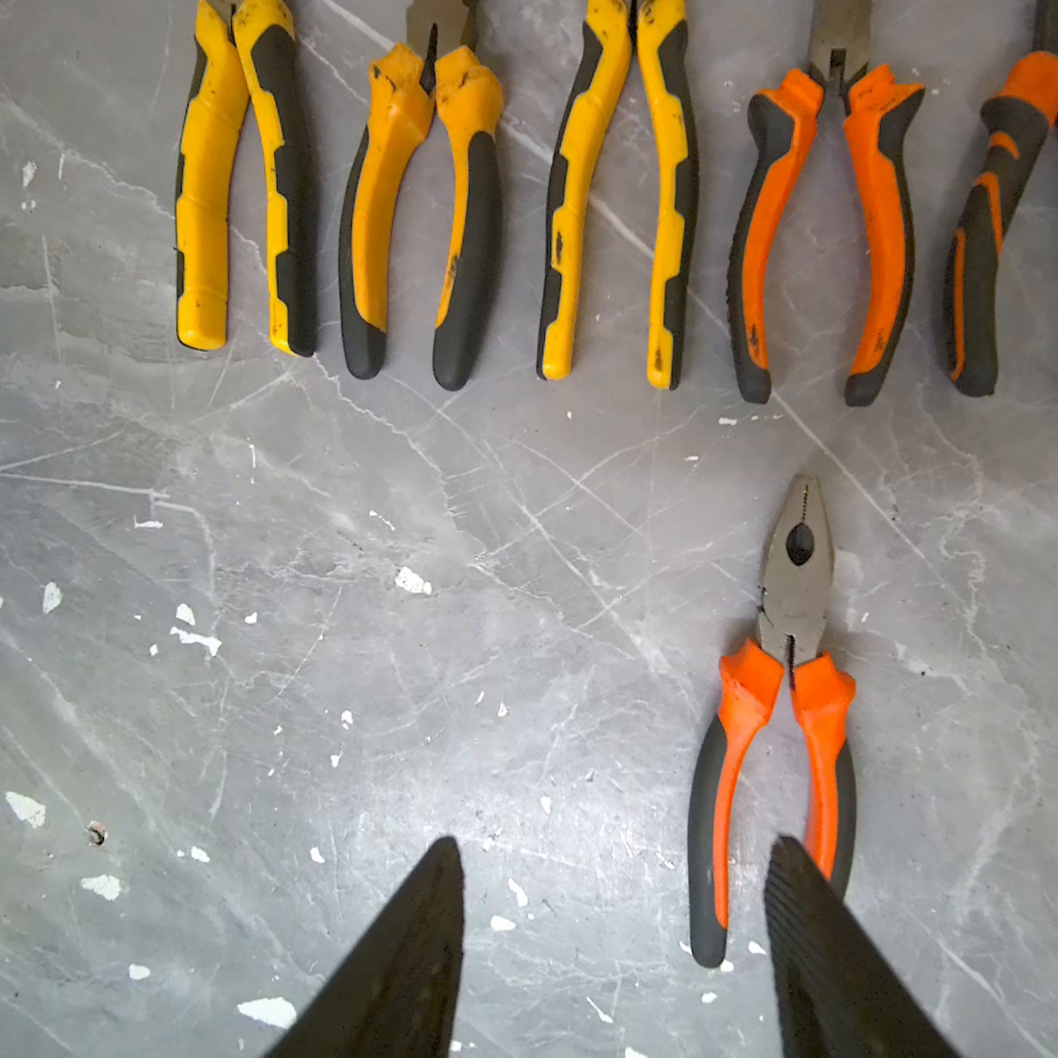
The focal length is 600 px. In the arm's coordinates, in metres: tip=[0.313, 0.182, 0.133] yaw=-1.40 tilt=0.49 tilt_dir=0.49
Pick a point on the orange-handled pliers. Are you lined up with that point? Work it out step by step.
Orange-handled pliers: pixel (781, 648)
Where the gripper would land: (659, 679)
Error right in the picture ≈ 0.041 m
Error up in the picture ≈ 0.015 m
Picture right, in the arm's axes = (cos(yaw), sin(yaw)) = (cos(-1.40), sin(-1.40)) = (0.170, -0.985)
Picture up, in the arm's axes = (-sin(yaw), cos(yaw)) = (0.985, 0.170)
Move = error right × picture right + error up × picture up = 0.041 × (0.170, -0.985) + 0.015 × (0.985, 0.170) = (0.022, -0.038) m
Target = tip + move = (0.313, 0.182) + (0.022, -0.038) = (0.335, 0.144) m
Length of the move = √(0.022² + (-0.038)²) = 0.044 m
Lined up (within 0.02 m)? 0.044 ≥ 0.02, so no
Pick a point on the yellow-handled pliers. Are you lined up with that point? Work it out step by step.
Yellow-handled pliers: pixel (428, 68)
Where the gripper would land: (659, 679)
Error right in the picture ≈ -0.083 m
Error up in the picture ≈ 0.203 m
Picture right, in the arm's axes = (cos(yaw), sin(yaw)) = (cos(-1.40), sin(-1.40)) = (0.170, -0.985)
Picture up, in the arm's axes = (-sin(yaw), cos(yaw)) = (0.985, 0.170)
Move = error right × picture right + error up × picture up = -0.083 × (0.170, -0.985) + 0.203 × (0.985, 0.170) = (0.186, 0.116) m
Target = tip + move = (0.313, 0.182) + (0.186, 0.116) = (0.499, 0.298) m
Length of the move = √(0.186² + 0.116²) = 0.219 m
Lined up (within 0.02 m)? 0.219 ≥ 0.02, so no
